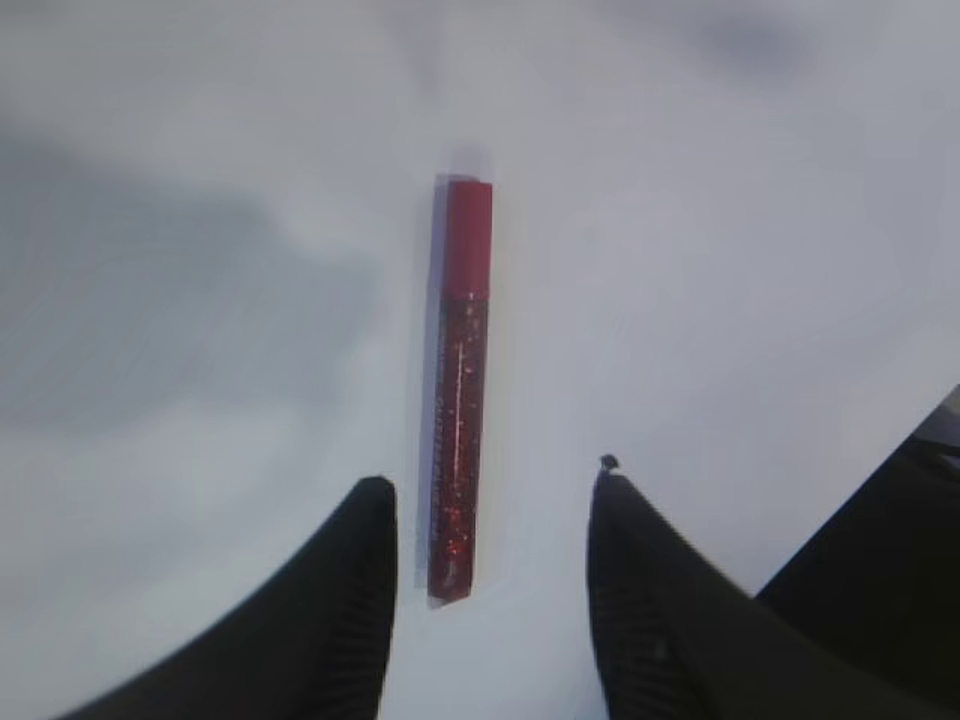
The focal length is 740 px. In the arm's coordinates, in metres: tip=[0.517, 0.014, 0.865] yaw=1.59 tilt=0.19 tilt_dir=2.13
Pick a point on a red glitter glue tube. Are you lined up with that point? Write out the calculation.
Red glitter glue tube: pixel (458, 431)
Where the gripper would land: (438, 358)
Gap right in the picture ≈ 0.005 m
Gap up in the picture ≈ -0.022 m
Picture right, in the arm's axes = (cos(yaw), sin(yaw)) = (cos(1.59), sin(1.59)) = (-0.019, 1.000)
Picture up, in the arm's axes = (-sin(yaw), cos(yaw)) = (-1.000, -0.019)
Move = gap right × picture right + gap up × picture up = 0.005 × (-0.019, 1.000) + (-0.022) × (-1.000, -0.019) = (0.022, 0.005) m
Target = tip + move = (0.517, 0.014) + (0.022, 0.005) = (0.539, 0.019) m
Distance to move = √(0.022² + 0.005²) = 0.023 m
Lined up (within 0.02 m)? 0.023 ≥ 0.02, so no
